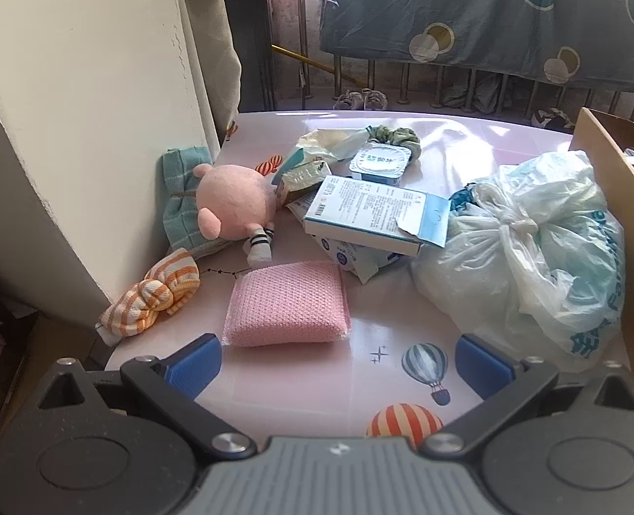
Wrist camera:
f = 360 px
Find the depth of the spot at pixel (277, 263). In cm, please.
39.9 cm.
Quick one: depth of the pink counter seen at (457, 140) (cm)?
53.0 cm.
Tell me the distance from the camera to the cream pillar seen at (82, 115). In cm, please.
26.4 cm.
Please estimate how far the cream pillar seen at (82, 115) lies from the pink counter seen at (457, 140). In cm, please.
51.9 cm.
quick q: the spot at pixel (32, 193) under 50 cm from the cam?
Yes.
